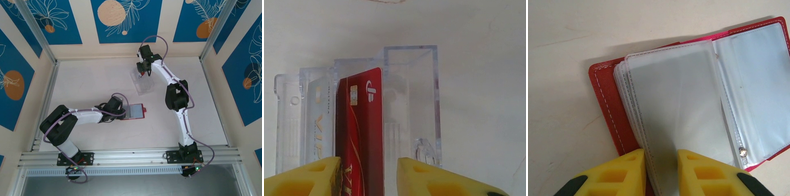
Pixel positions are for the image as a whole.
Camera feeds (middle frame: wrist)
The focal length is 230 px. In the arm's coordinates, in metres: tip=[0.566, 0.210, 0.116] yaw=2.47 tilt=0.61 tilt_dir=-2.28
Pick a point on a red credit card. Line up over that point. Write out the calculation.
Red credit card: at (360, 138)
Spot straight below the gripper: (368, 163)
Gap right in the picture ≈ -0.004 m
Gap up in the picture ≈ 0.011 m
Picture right, in the arm's axes = (cos(yaw), sin(yaw)) = (cos(2.47), sin(2.47)) = (-0.783, 0.622)
Picture up, in the arm's axes = (-sin(yaw), cos(yaw)) = (-0.622, -0.783)
Move = gap right × picture right + gap up × picture up = -0.004 × (-0.783, 0.622) + 0.011 × (-0.622, -0.783) = (-0.004, -0.011) m
Goal = tip + move = (0.566, 0.210) + (-0.004, -0.011) = (0.562, 0.199) m
Length of the move = √((-0.004)² + (-0.011)²) = 0.012 m
Lined up already (within 0.02 m)? 0.012 < 0.02, so yes
